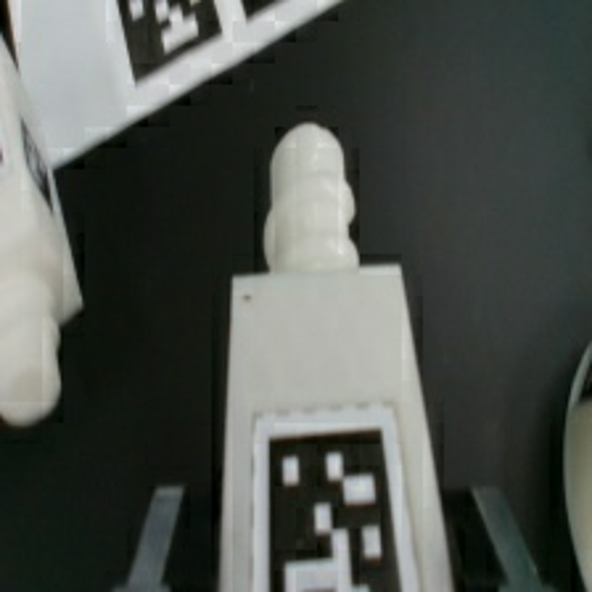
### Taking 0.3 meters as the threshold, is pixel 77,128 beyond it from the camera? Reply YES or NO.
NO

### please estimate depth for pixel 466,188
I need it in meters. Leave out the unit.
0.211

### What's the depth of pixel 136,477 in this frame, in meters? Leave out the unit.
0.177

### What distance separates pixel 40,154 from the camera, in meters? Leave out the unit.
0.190

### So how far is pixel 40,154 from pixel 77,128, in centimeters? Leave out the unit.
2.2

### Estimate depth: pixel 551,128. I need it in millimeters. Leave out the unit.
221

